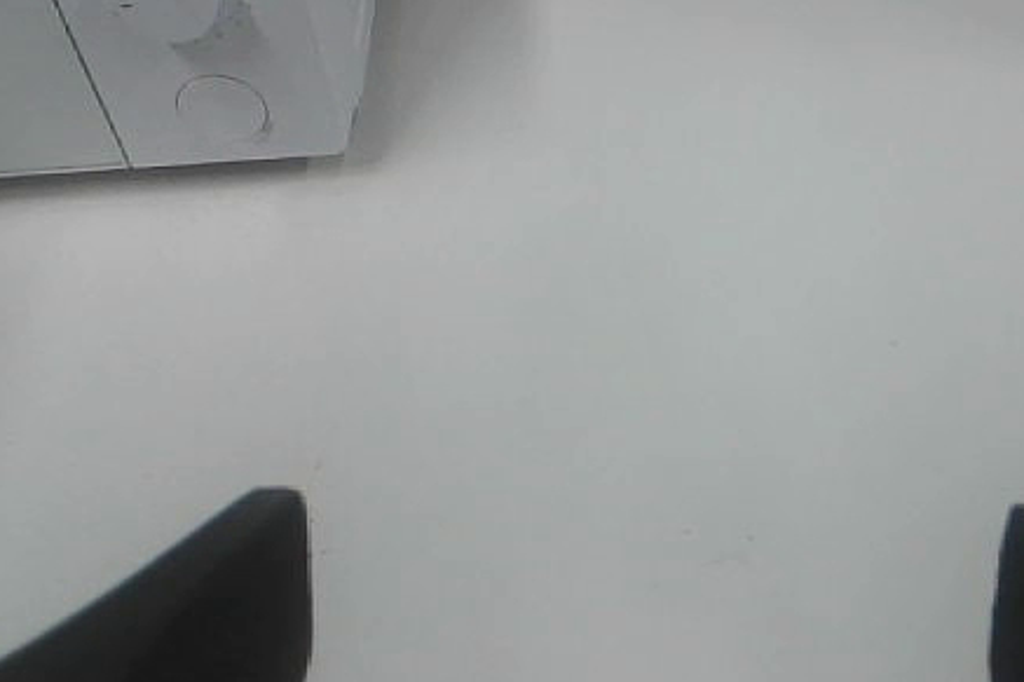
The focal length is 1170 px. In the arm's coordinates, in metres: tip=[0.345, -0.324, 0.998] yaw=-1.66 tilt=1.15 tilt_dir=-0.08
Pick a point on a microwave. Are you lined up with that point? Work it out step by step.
Microwave: pixel (55, 15)
Spot straight below the gripper: below the picture
Gap right in the picture ≈ -0.222 m
Gap up in the picture ≈ 0.319 m
Picture right, in the arm's axes = (cos(yaw), sin(yaw)) = (cos(-1.66), sin(-1.66)) = (-0.089, -0.996)
Picture up, in the arm's axes = (-sin(yaw), cos(yaw)) = (0.996, -0.089)
Move = gap right × picture right + gap up × picture up = -0.222 × (-0.089, -0.996) + 0.319 × (0.996, -0.089) = (0.337, 0.193) m
Target = tip + move = (0.345, -0.324) + (0.337, 0.193) = (0.682, -0.131) m
Length of the move = √(0.337² + 0.193²) = 0.388 m
Lined up (within 0.02 m)? 0.388 ≥ 0.02, so no
